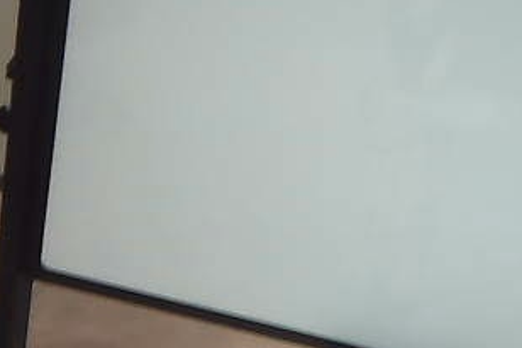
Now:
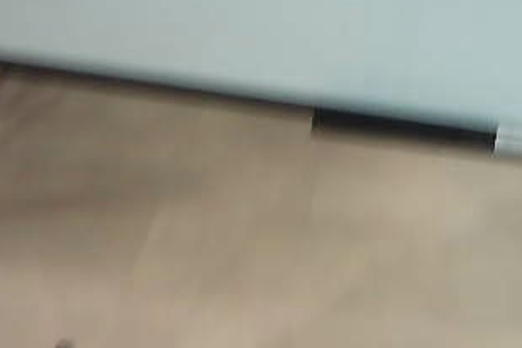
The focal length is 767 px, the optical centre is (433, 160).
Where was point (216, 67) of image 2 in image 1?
[254, 308]
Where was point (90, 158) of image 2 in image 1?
[121, 313]
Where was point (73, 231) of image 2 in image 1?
out of view
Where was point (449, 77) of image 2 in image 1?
[438, 335]
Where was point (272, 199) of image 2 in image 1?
out of view
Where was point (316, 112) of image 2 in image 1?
out of view
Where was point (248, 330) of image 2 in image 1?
out of view
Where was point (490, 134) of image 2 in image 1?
out of view
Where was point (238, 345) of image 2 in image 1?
out of view
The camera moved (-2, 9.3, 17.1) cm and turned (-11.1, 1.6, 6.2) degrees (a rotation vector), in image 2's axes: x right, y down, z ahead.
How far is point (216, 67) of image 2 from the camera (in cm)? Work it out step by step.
Match in image 1: (254, 308)
Lens distortion: small
With the camera's turn undone = (254, 308) rotated by (11.1, -1.6, -6.2) degrees = (244, 178)
Shift in y = 178 - 67 = 111 px
Pixels from centre = 178 - 160 = 18 px
Depth = (focal length * move down - pixels from centre * move ahead) / shift = (767 * 9.3 - 18 * 17.1) / 111 = (7133.1 - 307.8) / 111 = 6825.3 / 111 = 61.5 cm
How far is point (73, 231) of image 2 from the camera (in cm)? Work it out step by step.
Match in image 1: out of view, so can't triangulate
Depth by eye ≈ 151.1 cm
